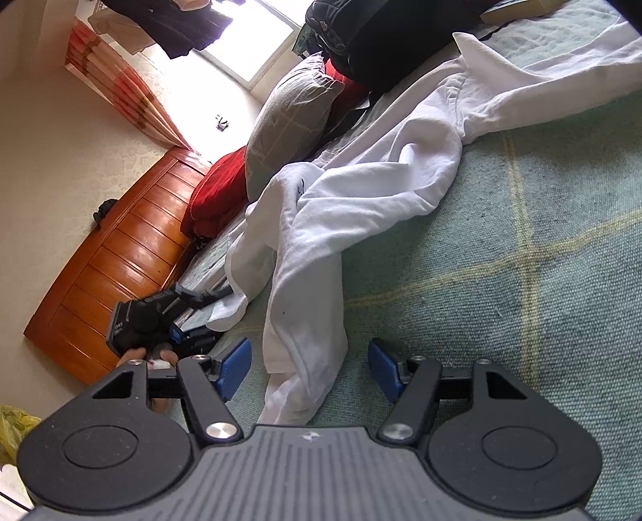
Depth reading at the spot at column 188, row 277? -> 113.3 cm.
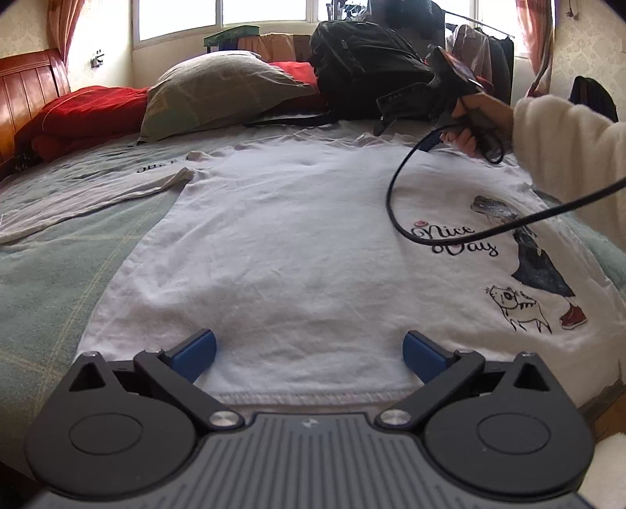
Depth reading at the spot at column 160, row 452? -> 4.6 cm.
